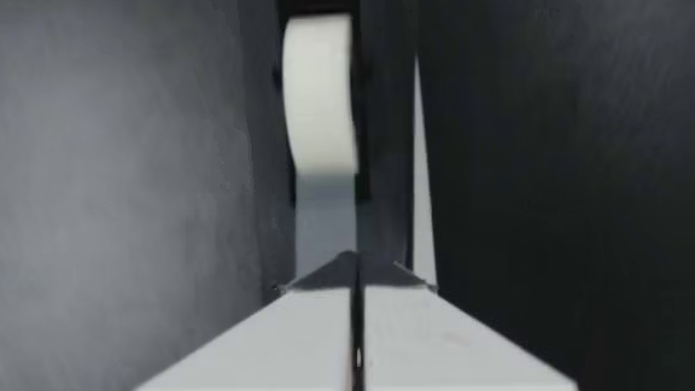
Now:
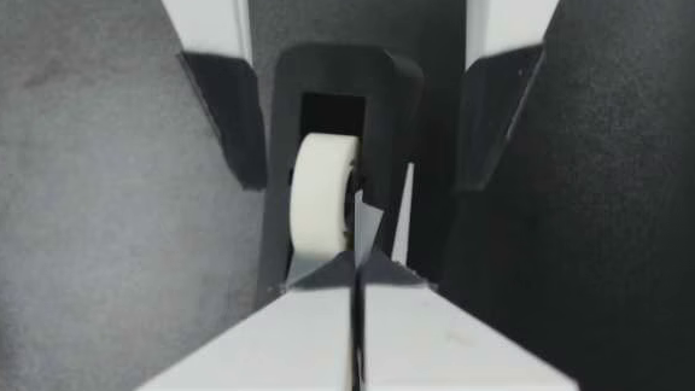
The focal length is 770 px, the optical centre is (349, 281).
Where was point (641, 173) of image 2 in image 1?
[680, 12]
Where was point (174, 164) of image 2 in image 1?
[107, 96]
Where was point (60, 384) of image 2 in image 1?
[19, 387]
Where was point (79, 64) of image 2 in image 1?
out of view
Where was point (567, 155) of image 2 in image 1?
[588, 4]
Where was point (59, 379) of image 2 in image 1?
[16, 382]
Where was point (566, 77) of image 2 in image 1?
out of view
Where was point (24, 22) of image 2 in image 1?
out of view
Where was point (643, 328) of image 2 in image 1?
out of view
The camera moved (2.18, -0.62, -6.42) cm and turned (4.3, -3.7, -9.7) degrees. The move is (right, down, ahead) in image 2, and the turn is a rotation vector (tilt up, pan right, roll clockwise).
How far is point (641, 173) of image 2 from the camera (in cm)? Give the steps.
Same point in image 1: (680, 12)
Lens distortion: small
With the camera's turn undone = (680, 12) rotated by (-4.3, 3.7, 9.7) degrees = (770, 131)
Disparity in x = 770 − 641 = 129 px
Pixels from centre = 770 − 349 = 421 px
Depth = (focal length × move right − pixels from centre × move ahead) ÷ disparity = (770 × 2.18 − 421 × (-6.42)) ÷ 129 = (1678.6 − (-2702.82)) ÷ 129 = 4381.42 ÷ 129 = 34.0 cm
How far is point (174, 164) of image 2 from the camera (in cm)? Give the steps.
Same point in image 1: (107, 96)
Lens distortion: small
With the camera's turn undone = (107, 96) rotated by (-4.3, 3.7, 9.7) degrees = (192, 126)
Disparity in y = 126 − 164 = -38 px
Pixels from centre = 126 − 281 = -155 px
Depth = (focal length × move down − pixels from centre × move ahead) ÷ disparity = (770 × (-0.62) − (-155) × (-6.42)) ÷ (-38) = (-477.4 − 995.1) ÷ (-38) = -1472.5 ÷ (-38) = 38.8 cm
